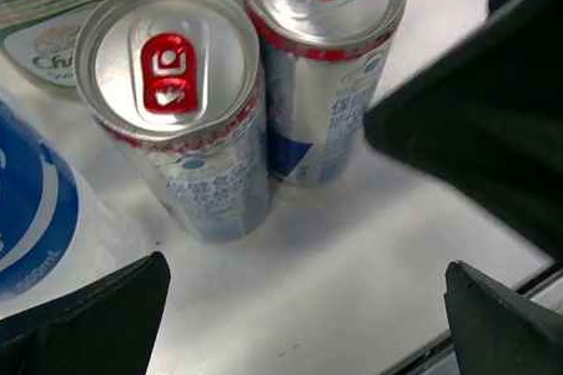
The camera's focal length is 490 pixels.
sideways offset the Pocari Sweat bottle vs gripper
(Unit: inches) left 2.9
